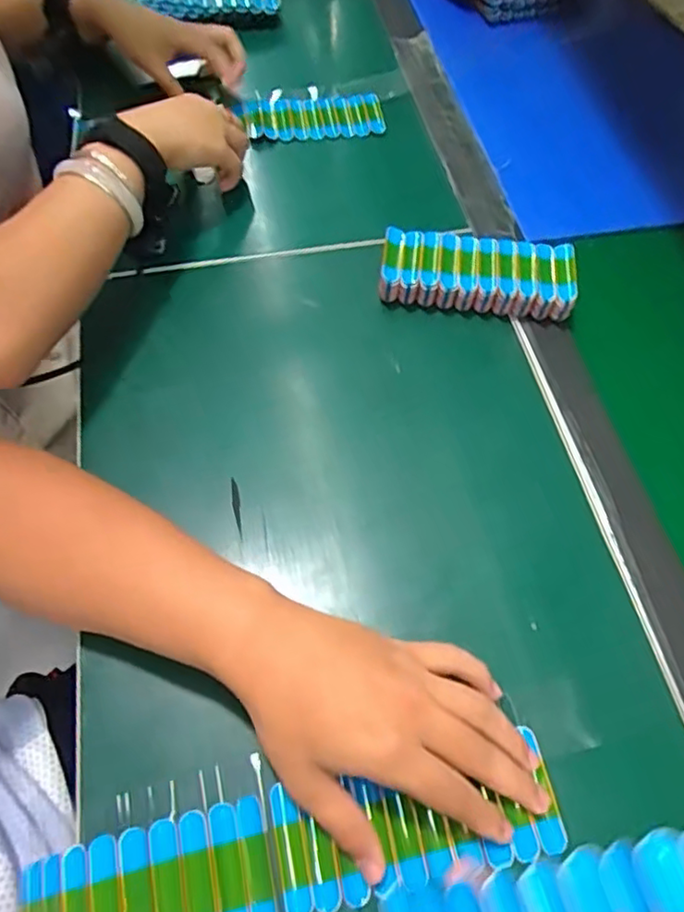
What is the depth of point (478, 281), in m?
0.491
